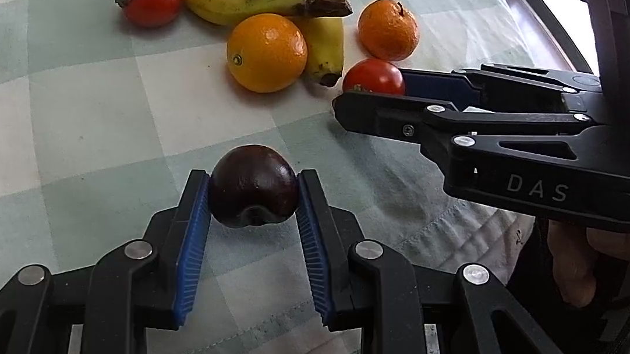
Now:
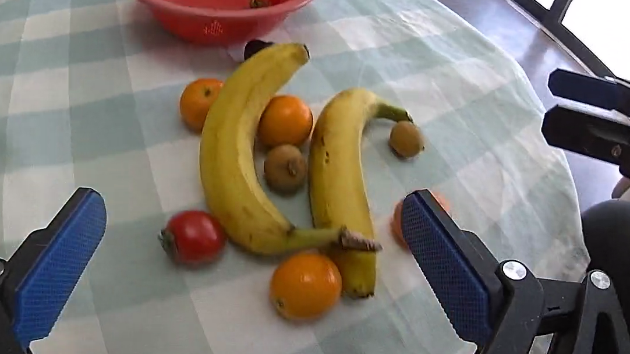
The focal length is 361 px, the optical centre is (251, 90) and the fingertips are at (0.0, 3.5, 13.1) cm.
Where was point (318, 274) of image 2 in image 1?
[280, 32]
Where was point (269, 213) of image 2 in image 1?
out of view
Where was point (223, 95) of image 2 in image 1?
out of view
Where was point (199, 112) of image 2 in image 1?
out of view
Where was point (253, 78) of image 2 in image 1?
out of view
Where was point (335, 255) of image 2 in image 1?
[300, 24]
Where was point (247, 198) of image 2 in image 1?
out of view
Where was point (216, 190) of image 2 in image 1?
out of view
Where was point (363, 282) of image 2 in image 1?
[330, 59]
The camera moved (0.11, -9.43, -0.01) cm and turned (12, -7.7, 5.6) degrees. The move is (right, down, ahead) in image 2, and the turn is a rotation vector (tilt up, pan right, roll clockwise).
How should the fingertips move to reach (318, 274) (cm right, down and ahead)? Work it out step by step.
Match in image 1: (280, 32)
Lens distortion: too large to triangulate
Estimated depth ~ 17.2 cm
Right of the camera ~ 3.6 cm
Down from the camera ~ 9.9 cm
From the fingertips = (right, down, depth) - fingertips = (3.6, 9.9, 17.2) - (0.0, 3.5, 13.1) = (3.6, 6.4, 4.1) cm
Would closing now pinch that exact spot? no
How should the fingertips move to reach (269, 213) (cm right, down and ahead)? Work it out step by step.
Match in image 1: out of view, so can't triangulate
Estimated depth ~ 20.3 cm
Right of the camera ~ 1.1 cm
Down from the camera ~ 7.3 cm
From the fingertips = (right, down, depth) - fingertips = (1.1, 7.3, 20.3) - (0.0, 3.5, 13.1) = (1.1, 3.8, 7.2) cm
Would closing now pinch that exact spot? no
